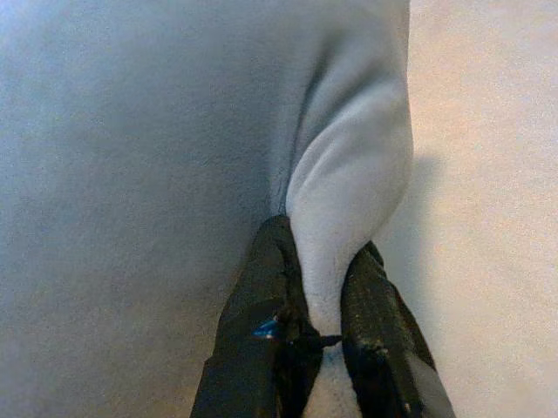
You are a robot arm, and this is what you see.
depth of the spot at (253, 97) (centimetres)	9.7
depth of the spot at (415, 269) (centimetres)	27.4
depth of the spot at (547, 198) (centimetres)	27.7
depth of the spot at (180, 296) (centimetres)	9.1
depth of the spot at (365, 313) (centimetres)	6.3
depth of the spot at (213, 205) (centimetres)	9.6
